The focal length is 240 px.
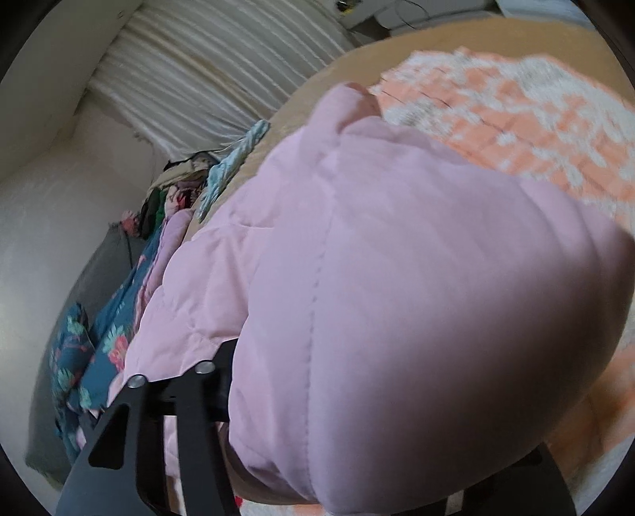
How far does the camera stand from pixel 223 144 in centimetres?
224.3

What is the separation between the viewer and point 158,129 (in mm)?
1911

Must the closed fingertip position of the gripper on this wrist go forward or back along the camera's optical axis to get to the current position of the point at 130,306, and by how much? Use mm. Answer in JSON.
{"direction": "forward", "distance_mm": 611}

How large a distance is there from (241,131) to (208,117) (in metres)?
0.398

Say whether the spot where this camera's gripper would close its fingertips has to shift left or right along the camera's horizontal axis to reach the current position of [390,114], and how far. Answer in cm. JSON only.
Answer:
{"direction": "right", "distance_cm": 8.9}

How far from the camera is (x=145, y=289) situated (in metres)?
0.827

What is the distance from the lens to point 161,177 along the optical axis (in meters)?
1.931

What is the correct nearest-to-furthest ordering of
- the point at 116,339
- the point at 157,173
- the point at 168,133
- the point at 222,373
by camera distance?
the point at 222,373
the point at 116,339
the point at 168,133
the point at 157,173

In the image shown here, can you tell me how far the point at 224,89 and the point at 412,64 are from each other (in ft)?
7.652

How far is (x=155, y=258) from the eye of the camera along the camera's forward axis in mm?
1052

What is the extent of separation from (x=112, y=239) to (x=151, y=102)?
1489 mm

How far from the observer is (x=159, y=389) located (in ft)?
0.217

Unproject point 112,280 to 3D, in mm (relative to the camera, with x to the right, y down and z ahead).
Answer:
(-1539, 148, 1363)

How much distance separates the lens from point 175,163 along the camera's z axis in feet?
7.056

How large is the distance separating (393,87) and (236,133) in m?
2.388

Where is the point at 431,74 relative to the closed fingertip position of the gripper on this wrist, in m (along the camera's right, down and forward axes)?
(0.158, -0.294, 0.104)

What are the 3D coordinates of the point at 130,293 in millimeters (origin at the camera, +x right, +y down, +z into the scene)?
(-802, 139, 823)

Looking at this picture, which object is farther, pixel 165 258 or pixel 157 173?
pixel 157 173

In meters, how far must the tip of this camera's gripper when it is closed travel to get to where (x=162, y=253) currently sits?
1.194

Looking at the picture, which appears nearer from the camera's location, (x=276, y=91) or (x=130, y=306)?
(x=130, y=306)

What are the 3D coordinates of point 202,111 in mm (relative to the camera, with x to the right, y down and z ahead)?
(-1162, -1523, 1951)

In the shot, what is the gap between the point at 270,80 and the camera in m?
1.907

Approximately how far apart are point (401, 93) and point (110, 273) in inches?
81.44

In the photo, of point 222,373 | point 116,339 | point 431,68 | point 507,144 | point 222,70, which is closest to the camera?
point 222,373

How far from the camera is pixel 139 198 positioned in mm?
2274

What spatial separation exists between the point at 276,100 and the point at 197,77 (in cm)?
88.0

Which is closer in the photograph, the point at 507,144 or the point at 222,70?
the point at 507,144
